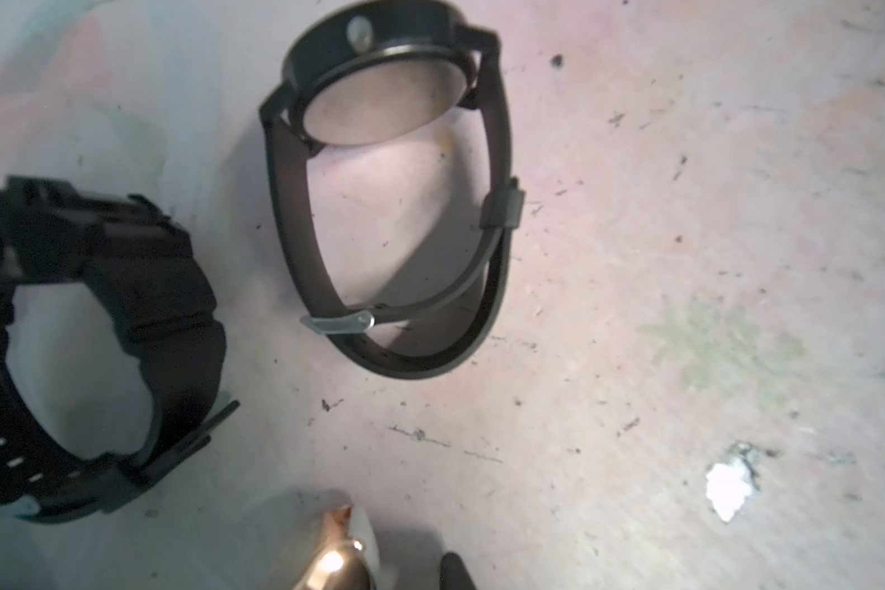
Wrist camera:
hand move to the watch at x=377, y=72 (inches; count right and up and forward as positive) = (+0, +4, +1)
